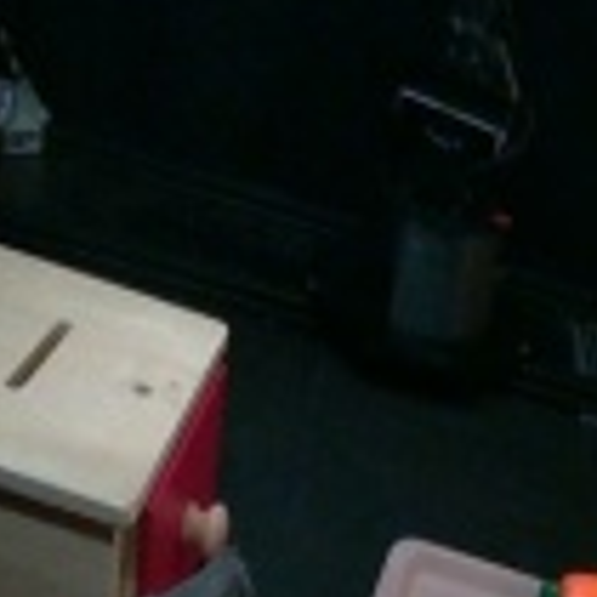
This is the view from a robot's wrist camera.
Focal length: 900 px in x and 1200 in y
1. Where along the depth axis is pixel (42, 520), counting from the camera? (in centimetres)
Around 40.0 centimetres.
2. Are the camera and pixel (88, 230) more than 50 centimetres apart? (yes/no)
Yes.
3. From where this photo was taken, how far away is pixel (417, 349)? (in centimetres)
Somewhere near 77.2 centimetres.
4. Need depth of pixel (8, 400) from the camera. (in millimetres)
Roughly 427 millimetres from the viewpoint.
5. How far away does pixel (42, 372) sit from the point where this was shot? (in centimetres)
I'd say 45.0 centimetres.
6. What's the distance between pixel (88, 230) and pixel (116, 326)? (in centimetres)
~41.2 centimetres
